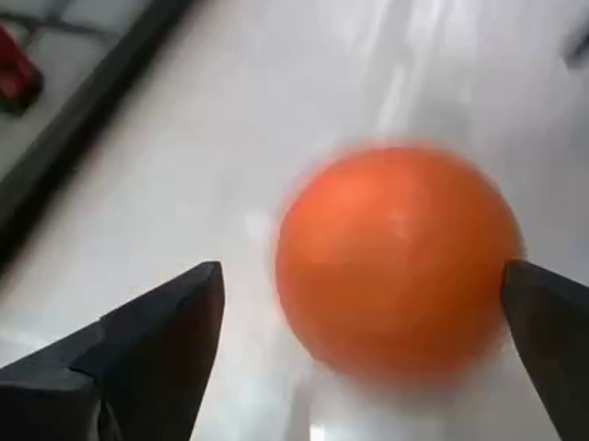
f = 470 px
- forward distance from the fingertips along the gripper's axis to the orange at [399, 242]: 0.007m
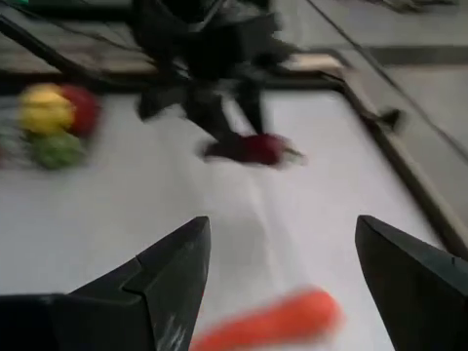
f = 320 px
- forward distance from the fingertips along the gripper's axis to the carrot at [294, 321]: 0.140m
